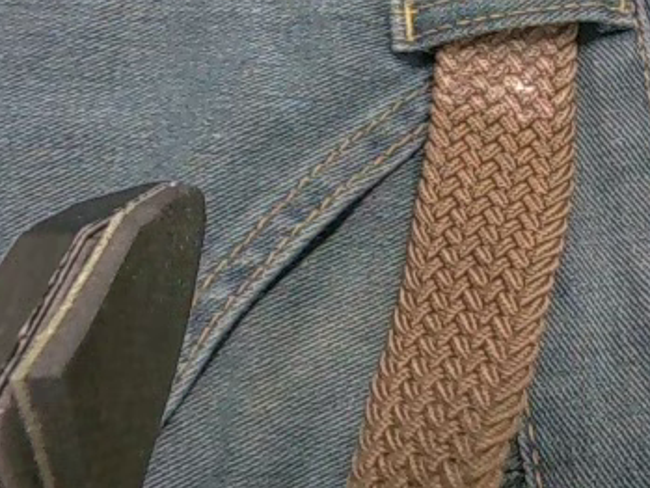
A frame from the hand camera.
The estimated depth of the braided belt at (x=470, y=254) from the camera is 13.8 cm.
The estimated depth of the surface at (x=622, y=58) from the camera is 14.7 cm.
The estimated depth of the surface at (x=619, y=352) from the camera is 13.5 cm.
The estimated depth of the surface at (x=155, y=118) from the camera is 15.5 cm.
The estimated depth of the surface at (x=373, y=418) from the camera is 13.3 cm.
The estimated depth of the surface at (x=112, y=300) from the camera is 7.2 cm.
